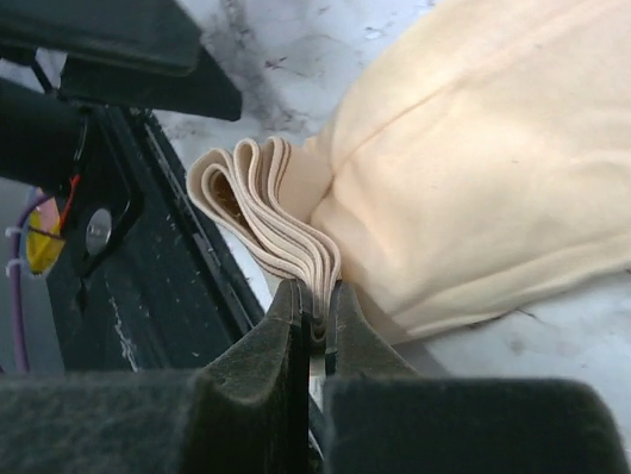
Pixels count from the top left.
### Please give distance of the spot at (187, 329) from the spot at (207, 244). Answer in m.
0.043

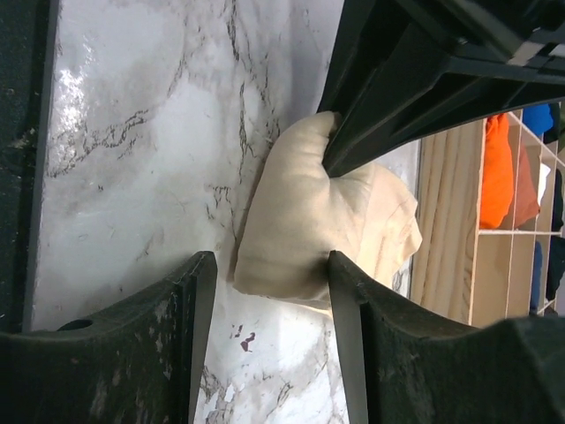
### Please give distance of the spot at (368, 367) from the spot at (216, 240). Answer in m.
0.100

